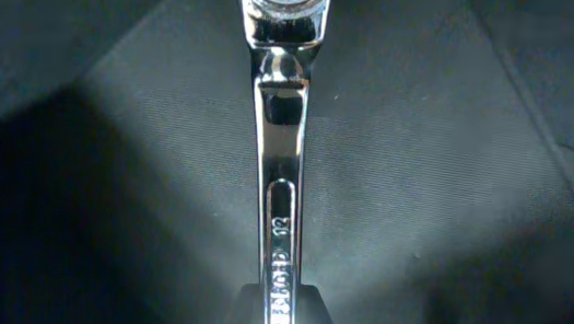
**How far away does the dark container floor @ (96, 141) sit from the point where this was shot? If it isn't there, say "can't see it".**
14.0 centimeters

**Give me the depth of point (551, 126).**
12.1 centimeters

